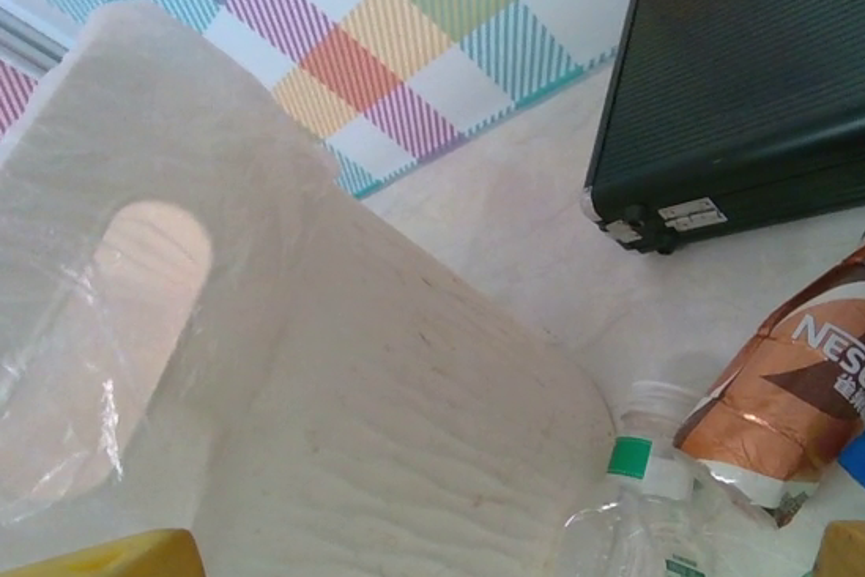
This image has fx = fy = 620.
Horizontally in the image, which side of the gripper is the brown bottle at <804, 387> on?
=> right
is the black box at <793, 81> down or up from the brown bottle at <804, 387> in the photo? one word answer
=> up
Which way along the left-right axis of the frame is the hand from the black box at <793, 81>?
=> left
